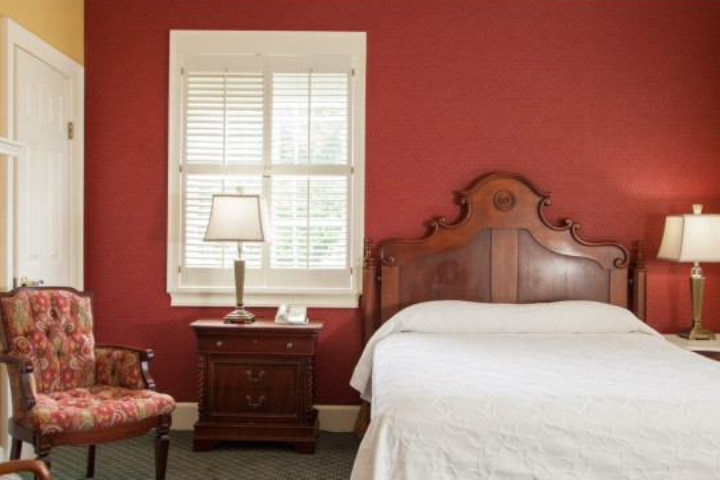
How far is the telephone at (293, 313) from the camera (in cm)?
398.0
